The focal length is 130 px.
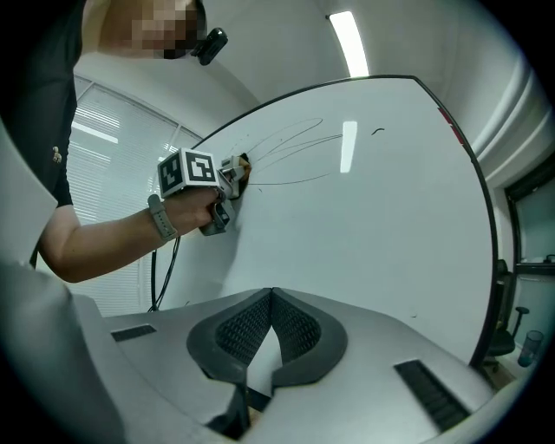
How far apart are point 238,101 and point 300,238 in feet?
8.454

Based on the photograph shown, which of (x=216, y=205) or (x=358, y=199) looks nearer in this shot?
(x=358, y=199)

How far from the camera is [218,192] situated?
0.765 ft

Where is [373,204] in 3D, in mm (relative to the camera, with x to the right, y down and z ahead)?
(163, -28, 192)

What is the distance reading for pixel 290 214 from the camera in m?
0.257

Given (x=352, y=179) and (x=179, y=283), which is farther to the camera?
(x=179, y=283)

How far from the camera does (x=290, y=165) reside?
0.926 ft

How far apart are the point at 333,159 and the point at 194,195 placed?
0.270 meters

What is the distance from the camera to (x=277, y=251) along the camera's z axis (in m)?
0.252

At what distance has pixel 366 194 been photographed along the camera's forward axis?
20.0cm

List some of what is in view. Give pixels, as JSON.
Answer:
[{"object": "cable", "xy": [153, 270]}]

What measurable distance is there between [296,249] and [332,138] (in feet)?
0.824

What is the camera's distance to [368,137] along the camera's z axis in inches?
8.42

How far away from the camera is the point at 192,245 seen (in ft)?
1.283

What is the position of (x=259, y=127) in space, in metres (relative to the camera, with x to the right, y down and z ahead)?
(-0.056, -0.296, 0.366)

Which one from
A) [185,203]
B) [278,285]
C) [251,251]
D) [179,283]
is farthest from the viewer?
[179,283]

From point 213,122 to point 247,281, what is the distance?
6.429 feet

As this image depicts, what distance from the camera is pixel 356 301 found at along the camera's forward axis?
0.561 ft
